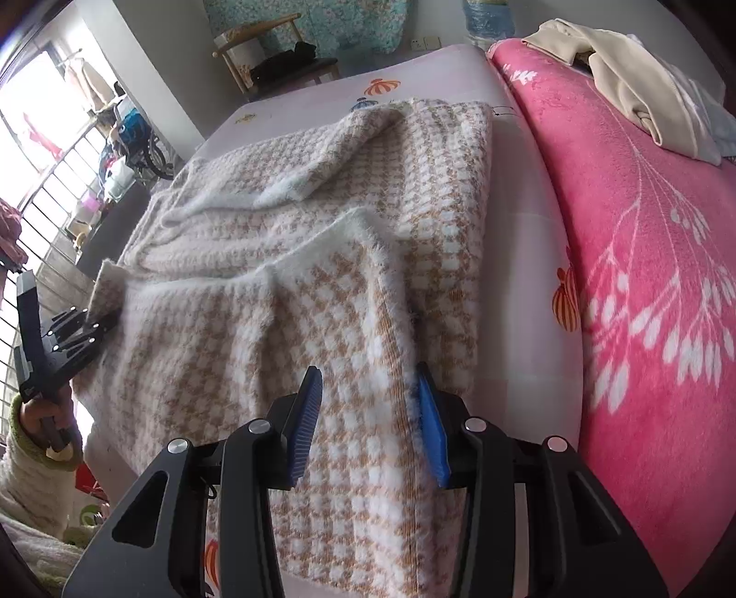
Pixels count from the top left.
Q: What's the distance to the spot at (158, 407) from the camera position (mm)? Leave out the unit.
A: 143
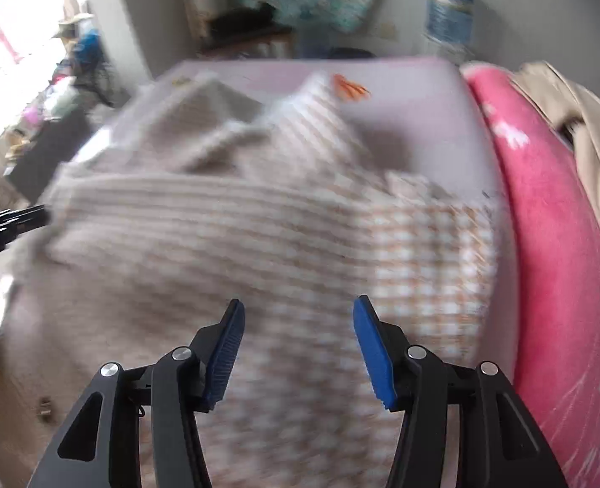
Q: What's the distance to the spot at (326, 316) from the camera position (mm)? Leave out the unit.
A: 134
